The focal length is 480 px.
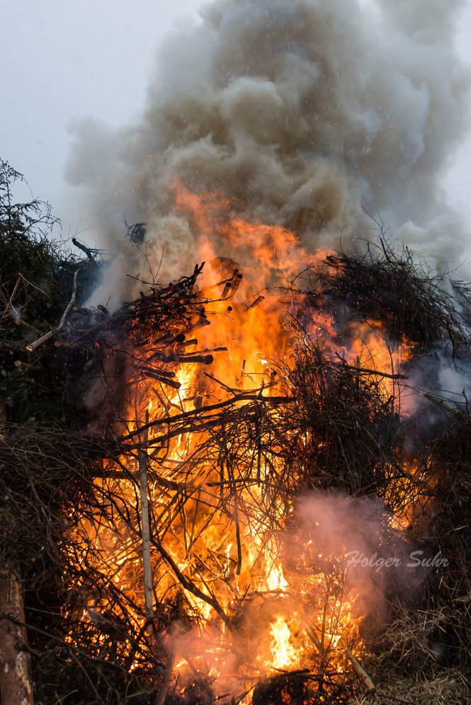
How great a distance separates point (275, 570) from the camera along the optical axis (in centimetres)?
514

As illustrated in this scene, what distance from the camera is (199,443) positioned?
5.60 m

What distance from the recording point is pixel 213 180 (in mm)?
9422

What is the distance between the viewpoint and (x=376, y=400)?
18.8 ft

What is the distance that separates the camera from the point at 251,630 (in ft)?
15.5

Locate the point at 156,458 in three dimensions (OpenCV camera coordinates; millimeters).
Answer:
(-850, 1131, 5240)

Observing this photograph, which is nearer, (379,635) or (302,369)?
(379,635)

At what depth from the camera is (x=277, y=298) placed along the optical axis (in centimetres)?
783

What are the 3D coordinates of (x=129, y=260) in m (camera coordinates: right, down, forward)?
(-2.04, -1.79, 9.23)

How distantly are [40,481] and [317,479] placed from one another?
269 cm

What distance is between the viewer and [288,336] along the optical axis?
7569mm

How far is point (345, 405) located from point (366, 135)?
809 cm

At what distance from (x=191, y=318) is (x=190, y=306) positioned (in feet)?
0.52

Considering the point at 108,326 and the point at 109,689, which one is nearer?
the point at 109,689

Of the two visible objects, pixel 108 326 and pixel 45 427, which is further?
pixel 108 326

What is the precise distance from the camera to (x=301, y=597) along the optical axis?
480cm

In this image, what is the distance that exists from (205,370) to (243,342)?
0.88 meters

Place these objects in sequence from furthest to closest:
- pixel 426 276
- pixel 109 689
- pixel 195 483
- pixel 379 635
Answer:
pixel 426 276
pixel 195 483
pixel 379 635
pixel 109 689

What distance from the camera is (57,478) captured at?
464 centimetres

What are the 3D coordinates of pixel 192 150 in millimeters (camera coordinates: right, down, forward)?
(-867, -4074, 9529)

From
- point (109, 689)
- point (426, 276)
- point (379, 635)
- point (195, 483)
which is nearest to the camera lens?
point (109, 689)

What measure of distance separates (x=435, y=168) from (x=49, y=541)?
535 inches

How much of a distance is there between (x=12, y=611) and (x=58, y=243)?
224 inches
